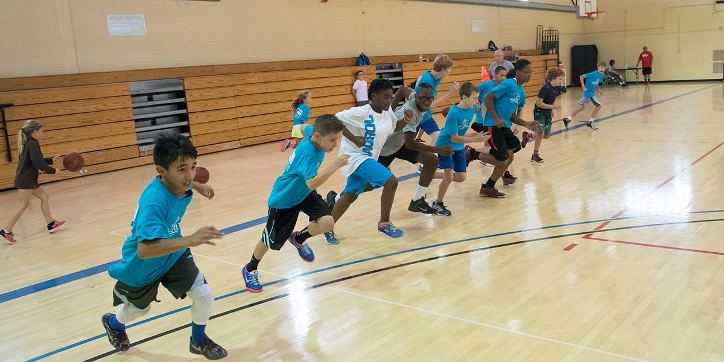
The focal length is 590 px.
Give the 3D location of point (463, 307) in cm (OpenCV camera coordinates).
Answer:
(64, 79, 367)

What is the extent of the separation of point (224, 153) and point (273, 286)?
855 centimetres

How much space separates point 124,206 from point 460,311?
5.57 m

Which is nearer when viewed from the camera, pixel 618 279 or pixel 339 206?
pixel 618 279

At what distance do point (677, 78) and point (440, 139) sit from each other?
22646 mm

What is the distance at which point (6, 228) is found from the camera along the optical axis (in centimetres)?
632

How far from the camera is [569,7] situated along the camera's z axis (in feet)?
83.1

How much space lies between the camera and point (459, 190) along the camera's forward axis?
23.5 feet

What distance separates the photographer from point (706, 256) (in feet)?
14.0

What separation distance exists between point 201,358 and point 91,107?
29.0 feet

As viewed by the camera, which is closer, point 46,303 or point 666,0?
point 46,303

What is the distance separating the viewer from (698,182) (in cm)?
666

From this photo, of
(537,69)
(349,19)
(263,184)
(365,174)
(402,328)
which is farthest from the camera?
(537,69)

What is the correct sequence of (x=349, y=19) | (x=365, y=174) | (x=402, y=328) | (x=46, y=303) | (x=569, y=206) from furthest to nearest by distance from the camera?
(x=349, y=19), (x=569, y=206), (x=365, y=174), (x=46, y=303), (x=402, y=328)

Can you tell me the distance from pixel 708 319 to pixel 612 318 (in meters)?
0.50

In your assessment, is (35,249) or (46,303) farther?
(35,249)

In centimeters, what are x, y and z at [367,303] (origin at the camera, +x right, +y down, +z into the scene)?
(3, 80, 384)

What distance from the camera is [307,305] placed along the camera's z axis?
12.7 feet

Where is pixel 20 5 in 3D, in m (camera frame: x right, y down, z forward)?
(-5.79, -2.97, 9.93)

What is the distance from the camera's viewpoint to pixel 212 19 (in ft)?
41.6

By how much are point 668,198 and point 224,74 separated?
31.2 feet

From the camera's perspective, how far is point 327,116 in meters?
3.98

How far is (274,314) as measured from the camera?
3.77 meters
